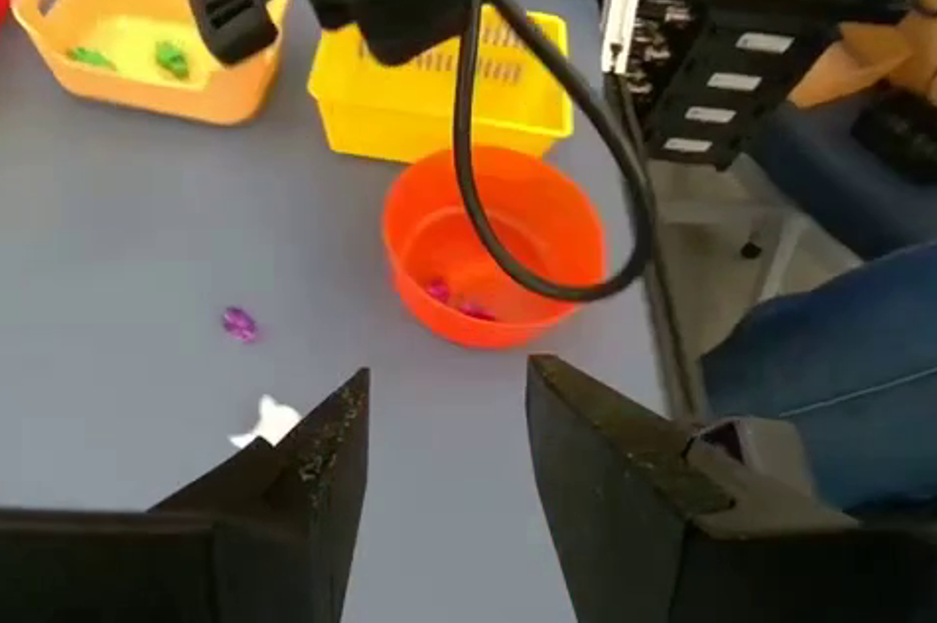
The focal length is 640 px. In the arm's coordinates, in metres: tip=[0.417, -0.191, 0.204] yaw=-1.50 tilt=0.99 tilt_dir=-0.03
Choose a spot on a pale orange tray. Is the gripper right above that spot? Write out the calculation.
Pale orange tray: at (146, 50)
Spot straight below the gripper: (329, 596)
Gap right in the picture ≈ -0.144 m
Gap up in the picture ≈ 0.337 m
Picture right, in the arm's axes = (cos(yaw), sin(yaw)) = (cos(-1.50), sin(-1.50)) = (0.071, -0.997)
Picture up, in the arm's axes = (-sin(yaw), cos(yaw)) = (0.997, 0.071)
Move = gap right × picture right + gap up × picture up = -0.144 × (0.071, -0.997) + 0.337 × (0.997, 0.071) = (0.326, 0.167) m
Target = tip + move = (0.417, -0.191) + (0.326, 0.167) = (0.743, -0.024) m
Length of the move = √(0.326² + 0.167²) = 0.366 m
Lined up (within 0.02 m)? 0.366 ≥ 0.02, so no
